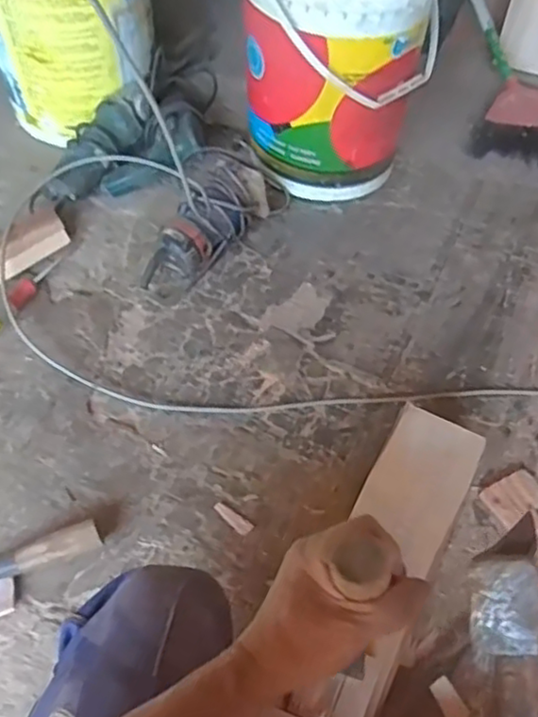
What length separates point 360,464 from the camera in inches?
33.85

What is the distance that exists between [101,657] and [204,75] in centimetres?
119.3

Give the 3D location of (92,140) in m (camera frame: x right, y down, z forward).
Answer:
(-0.287, -0.345, 1.182)

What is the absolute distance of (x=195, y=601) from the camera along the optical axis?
1.721 ft

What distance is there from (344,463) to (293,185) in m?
0.552

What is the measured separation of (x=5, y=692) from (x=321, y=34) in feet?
3.077

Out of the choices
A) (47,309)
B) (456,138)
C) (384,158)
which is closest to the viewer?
(47,309)

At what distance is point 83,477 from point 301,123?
65.3 cm

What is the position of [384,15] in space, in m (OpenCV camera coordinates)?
(0.164, -0.455, 0.972)

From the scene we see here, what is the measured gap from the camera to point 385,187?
124.2 cm

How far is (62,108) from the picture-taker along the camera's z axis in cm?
123.0

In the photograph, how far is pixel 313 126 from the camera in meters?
1.112

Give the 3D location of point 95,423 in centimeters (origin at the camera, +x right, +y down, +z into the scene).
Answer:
(-23.4, 9.7, 90.7)

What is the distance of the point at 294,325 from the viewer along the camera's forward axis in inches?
40.36

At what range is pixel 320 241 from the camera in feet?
3.709

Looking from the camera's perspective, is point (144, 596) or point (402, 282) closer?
point (144, 596)

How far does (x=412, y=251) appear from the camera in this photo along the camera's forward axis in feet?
3.691

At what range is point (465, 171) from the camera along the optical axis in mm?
1265

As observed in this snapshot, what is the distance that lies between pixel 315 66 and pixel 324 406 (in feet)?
1.629

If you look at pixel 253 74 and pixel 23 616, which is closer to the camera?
pixel 23 616

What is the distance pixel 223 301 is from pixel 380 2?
17.96 inches

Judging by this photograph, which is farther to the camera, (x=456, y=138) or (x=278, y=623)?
(x=456, y=138)

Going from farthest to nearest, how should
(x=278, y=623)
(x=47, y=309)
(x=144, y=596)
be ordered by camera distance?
1. (x=47, y=309)
2. (x=144, y=596)
3. (x=278, y=623)
